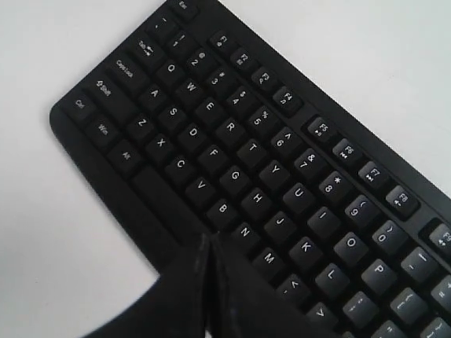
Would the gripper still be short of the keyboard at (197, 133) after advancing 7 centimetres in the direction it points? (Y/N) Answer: Y
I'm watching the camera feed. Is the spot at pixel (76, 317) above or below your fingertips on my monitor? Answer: below
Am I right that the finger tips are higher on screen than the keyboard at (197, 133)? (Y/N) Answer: N
